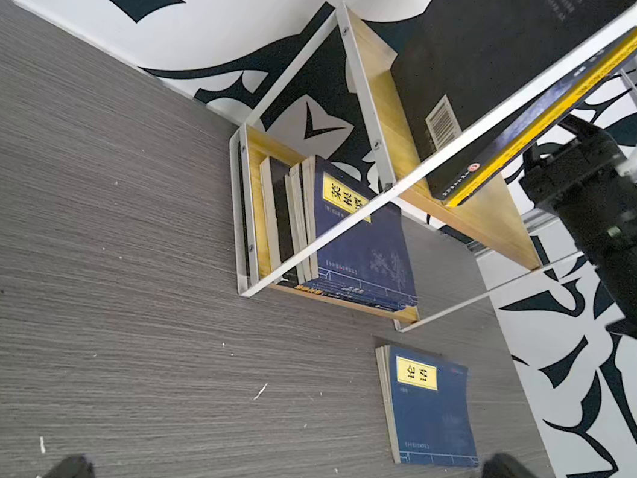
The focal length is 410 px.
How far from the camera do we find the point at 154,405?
1.005 ft

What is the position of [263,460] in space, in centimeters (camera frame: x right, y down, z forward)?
(-5.0, 18.7, 35.6)

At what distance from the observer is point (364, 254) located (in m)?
0.471

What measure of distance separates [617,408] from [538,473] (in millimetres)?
204

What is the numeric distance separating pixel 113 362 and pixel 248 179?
231 millimetres

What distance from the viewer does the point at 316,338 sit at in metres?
0.475

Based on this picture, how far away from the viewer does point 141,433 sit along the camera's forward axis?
0.953ft

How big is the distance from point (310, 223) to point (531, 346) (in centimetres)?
72.6

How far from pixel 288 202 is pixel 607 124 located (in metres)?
0.645

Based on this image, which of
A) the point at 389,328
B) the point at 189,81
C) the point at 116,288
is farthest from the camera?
the point at 389,328

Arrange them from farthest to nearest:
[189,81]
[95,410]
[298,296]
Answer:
[189,81] → [298,296] → [95,410]

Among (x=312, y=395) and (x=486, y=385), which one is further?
(x=486, y=385)

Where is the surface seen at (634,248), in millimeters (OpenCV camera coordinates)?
(239, 7, 332)

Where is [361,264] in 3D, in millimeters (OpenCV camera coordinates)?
(47, 27, 459)

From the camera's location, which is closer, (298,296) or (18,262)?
(18,262)

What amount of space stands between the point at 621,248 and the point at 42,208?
0.459 metres

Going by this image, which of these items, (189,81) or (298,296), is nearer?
(298,296)

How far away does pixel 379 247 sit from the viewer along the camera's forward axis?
50.3cm

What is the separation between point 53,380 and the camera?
0.865 ft

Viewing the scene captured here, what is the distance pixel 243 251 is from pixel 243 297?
5.2 centimetres

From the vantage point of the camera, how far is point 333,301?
473mm

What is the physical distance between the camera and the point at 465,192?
0.331 meters

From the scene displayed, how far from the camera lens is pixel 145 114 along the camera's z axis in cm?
43.6
